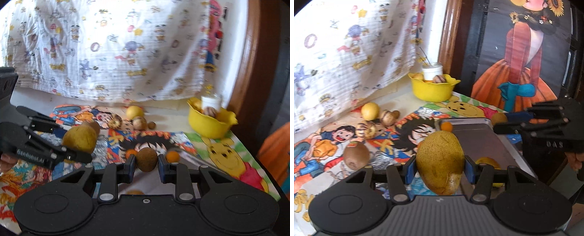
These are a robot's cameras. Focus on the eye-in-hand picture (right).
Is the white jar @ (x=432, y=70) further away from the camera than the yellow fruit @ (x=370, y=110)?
yes

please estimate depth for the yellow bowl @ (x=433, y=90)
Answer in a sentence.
That's 511 millimetres.

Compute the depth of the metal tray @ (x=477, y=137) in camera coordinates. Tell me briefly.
Somewhere near 383 millimetres.

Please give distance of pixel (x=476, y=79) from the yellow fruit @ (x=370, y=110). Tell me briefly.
~697 millimetres

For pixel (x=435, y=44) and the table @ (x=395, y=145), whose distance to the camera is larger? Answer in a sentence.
I'd go with pixel (x=435, y=44).

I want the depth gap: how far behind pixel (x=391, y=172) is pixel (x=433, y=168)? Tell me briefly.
Something like 29 millimetres.

